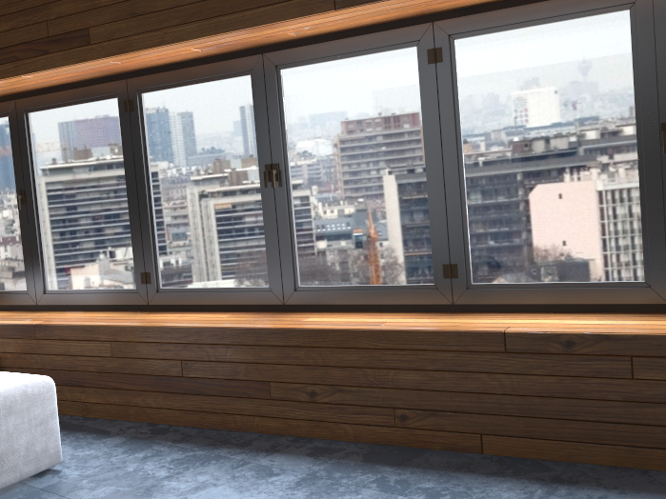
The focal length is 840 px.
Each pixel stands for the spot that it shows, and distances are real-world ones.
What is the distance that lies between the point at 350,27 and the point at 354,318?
56.2 inches

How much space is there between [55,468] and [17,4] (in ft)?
8.42

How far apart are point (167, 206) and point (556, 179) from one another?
2.24 meters

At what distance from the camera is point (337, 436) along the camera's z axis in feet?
13.0

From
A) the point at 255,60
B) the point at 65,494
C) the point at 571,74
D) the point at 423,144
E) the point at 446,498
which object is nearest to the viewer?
the point at 446,498

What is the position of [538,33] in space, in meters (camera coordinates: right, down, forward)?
(0.91, -0.96, 3.80)

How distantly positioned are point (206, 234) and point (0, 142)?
5.80ft

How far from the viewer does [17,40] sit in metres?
4.68

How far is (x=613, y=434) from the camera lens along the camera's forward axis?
3360mm

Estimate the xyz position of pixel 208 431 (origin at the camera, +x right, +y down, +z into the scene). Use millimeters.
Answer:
(-633, 925, 4261)

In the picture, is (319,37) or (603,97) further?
(319,37)

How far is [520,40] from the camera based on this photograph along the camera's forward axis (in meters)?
3.84

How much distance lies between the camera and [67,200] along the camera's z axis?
5276mm

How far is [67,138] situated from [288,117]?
1624mm

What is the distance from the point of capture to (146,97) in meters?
4.89

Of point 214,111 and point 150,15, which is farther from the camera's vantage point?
point 214,111

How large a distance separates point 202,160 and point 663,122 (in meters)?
2.41

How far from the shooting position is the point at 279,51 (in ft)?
14.5

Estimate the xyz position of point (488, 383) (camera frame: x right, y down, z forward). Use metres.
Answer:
(0.65, 0.56, 3.58)

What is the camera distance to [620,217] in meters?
3.72

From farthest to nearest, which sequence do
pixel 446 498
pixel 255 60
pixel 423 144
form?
pixel 255 60 > pixel 423 144 > pixel 446 498

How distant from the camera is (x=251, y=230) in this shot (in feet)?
15.2

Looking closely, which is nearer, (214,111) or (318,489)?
(318,489)
